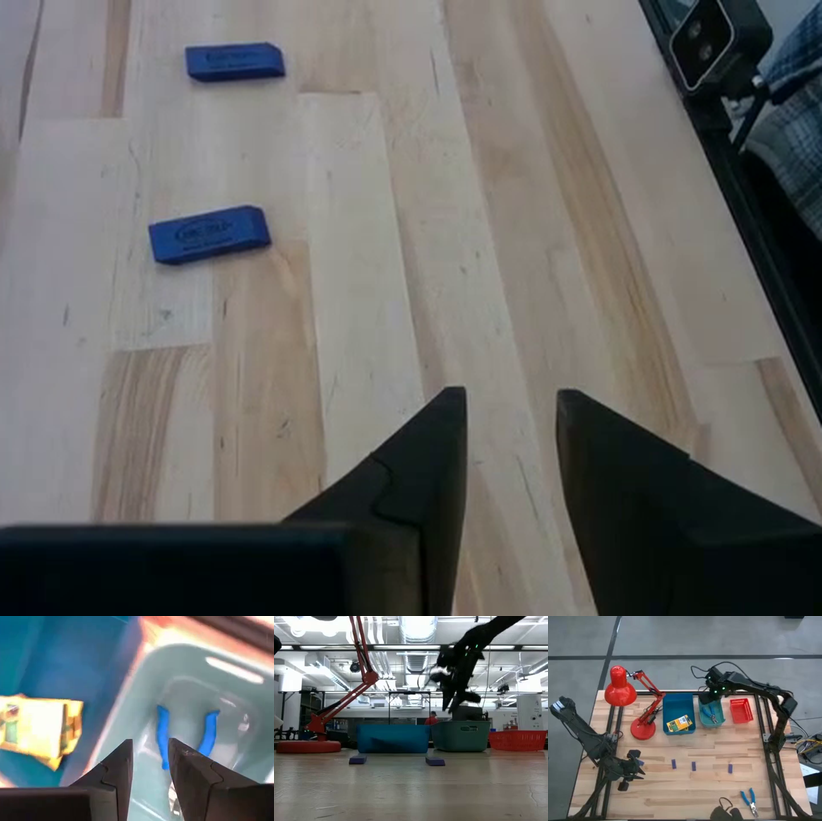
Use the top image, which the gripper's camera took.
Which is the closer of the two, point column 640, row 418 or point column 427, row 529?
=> point column 427, row 529
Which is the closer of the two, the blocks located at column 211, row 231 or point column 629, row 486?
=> point column 629, row 486
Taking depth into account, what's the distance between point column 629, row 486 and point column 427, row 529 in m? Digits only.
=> 0.026
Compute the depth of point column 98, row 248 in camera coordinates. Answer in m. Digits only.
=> 0.258
